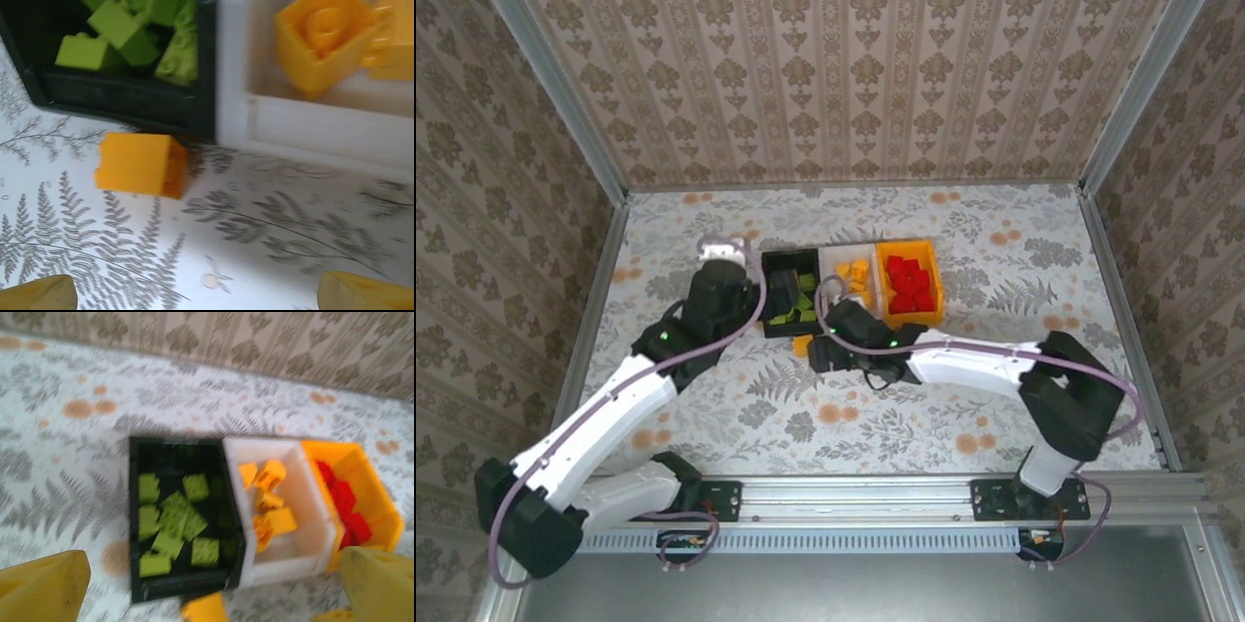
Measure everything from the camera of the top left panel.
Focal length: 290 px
The black bin at [125, 103] within 5 in of the fingers' ends?
Options: No | Yes
Yes
am I lined up on the white bin at [309, 122] to within 1 in
Options: Yes | No
No
If the end effector travels 4.2 in straight along where it's pointed, does it stop short of the white bin at [309, 122]?
Options: No | Yes
No
